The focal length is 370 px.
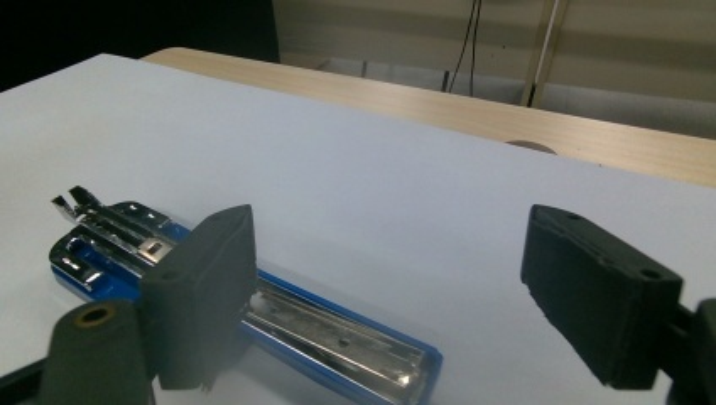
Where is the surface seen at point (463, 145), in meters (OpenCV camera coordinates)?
(0.078, -0.041, 0.271)

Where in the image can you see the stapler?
(254, 296)

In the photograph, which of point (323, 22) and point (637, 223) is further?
point (323, 22)

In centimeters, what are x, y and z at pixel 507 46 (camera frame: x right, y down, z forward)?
(50.6, -52.5, 123.2)

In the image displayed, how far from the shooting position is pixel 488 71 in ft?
4.294

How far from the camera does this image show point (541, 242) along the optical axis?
0.088 m

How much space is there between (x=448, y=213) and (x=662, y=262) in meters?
0.108

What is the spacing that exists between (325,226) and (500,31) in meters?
1.251

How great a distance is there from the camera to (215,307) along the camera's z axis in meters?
0.071

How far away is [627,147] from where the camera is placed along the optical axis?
0.954 feet

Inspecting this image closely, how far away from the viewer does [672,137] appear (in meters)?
0.297

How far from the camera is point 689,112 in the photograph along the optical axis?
1.135m

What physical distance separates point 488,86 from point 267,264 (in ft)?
4.443

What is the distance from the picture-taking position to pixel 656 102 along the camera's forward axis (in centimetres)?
119.3

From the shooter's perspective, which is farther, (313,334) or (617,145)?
(617,145)

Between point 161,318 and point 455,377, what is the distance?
12.5cm

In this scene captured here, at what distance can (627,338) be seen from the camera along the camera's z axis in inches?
2.58

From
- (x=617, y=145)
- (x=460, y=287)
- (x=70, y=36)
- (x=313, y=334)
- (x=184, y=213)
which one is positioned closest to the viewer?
(x=313, y=334)
